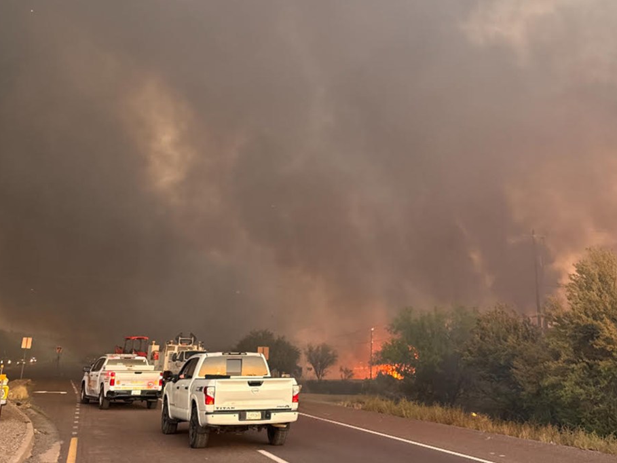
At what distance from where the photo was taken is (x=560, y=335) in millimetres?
27414

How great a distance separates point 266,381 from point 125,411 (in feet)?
39.1

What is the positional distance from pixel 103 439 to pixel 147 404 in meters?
10.4

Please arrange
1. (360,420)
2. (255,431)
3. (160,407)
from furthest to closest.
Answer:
(160,407)
(360,420)
(255,431)

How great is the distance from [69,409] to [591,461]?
18925 millimetres

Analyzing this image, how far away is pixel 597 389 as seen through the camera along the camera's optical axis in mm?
24258

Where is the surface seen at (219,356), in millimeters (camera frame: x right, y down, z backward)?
(-2156, 3020, -13305)

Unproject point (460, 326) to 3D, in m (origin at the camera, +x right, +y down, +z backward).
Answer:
(12.12, 7.56, -43.85)

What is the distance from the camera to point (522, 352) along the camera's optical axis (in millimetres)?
32571

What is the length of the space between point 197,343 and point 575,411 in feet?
66.8

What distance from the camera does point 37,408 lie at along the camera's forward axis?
71.1 ft

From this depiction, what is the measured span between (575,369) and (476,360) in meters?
11.2

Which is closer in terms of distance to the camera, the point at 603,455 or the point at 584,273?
the point at 603,455

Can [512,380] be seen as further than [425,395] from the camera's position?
No

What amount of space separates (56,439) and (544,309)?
977 inches

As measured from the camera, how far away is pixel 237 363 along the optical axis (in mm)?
13354

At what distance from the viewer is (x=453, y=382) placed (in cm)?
4197

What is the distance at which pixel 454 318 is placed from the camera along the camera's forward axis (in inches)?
1760

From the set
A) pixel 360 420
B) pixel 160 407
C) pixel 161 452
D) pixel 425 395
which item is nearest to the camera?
pixel 161 452

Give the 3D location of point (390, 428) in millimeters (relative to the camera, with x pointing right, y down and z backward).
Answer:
(2513, 6038, -16820)

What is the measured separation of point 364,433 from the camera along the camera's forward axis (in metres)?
15.5

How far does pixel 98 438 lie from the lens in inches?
527
